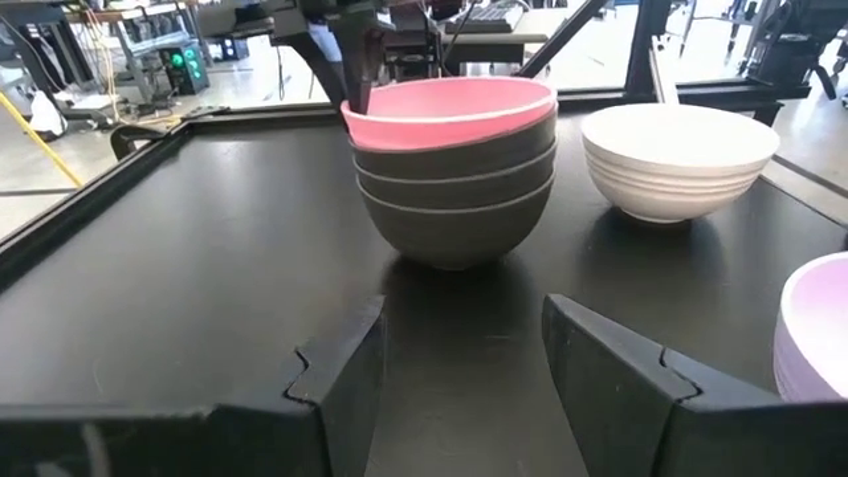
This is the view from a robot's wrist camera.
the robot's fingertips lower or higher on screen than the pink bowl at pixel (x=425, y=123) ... Lower
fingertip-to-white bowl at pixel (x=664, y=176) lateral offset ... Right: 17 centimeters
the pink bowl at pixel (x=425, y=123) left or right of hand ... Left
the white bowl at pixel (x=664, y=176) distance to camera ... 33 centimeters
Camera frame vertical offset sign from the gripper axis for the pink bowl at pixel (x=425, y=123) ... Up
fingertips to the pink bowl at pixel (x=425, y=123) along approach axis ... 16 centimeters
